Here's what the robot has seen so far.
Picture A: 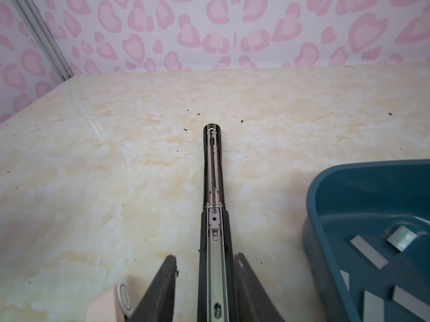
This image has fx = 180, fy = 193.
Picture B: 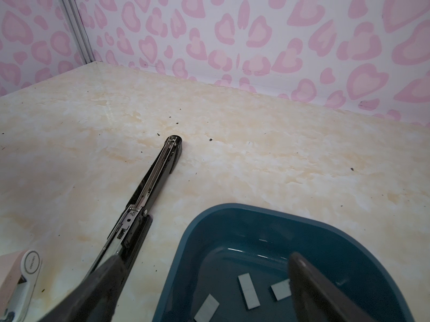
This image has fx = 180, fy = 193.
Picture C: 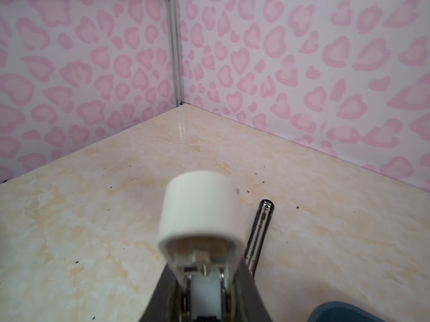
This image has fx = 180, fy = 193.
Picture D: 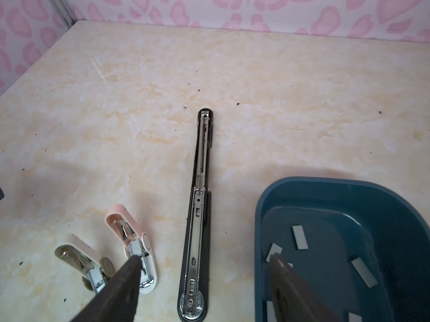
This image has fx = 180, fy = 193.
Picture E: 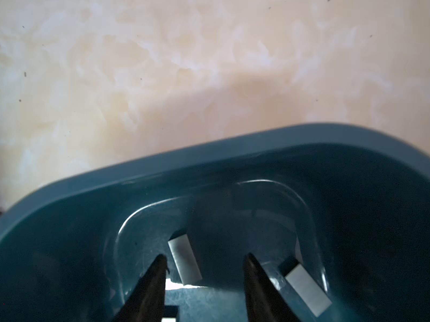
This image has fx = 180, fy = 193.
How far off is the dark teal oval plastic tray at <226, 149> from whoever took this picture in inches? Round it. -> The camera is 2 inches from the dark teal oval plastic tray at <226, 149>.
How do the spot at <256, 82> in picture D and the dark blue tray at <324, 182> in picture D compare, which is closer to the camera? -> The dark blue tray at <324, 182> in picture D is in front.
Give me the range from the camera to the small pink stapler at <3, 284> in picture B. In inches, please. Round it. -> Looks like 6 inches.
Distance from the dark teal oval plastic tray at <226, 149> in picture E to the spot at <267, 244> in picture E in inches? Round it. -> 3 inches or so.
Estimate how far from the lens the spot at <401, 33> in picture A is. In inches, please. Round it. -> The depth is 17 inches.
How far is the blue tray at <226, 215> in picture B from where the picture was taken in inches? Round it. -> Maybe 7 inches.
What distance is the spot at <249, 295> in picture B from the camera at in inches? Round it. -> I'd say 7 inches.
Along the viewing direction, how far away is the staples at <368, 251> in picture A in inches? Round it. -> The depth is 7 inches.
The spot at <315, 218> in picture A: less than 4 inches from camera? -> No
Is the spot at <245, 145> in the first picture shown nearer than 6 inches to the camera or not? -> No
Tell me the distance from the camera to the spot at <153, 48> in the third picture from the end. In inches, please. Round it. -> That's 27 inches.
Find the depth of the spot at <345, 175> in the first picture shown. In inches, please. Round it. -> It's roughly 7 inches from the lens.
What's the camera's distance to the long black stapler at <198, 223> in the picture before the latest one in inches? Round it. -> Maybe 9 inches.
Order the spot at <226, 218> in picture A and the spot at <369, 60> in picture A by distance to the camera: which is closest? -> That would be the spot at <226, 218> in picture A.
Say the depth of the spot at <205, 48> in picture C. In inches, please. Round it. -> Looks like 27 inches.
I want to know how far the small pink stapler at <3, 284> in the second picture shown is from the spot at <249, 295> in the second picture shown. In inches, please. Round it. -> Around 9 inches, point to point.
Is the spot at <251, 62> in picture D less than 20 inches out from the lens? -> Yes
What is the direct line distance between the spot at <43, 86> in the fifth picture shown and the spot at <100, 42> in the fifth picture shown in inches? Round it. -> roughly 2 inches
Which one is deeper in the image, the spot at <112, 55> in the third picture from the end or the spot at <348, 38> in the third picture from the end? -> The spot at <112, 55> in the third picture from the end, it's more distant.
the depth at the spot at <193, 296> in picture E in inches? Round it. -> About 4 inches from the camera.
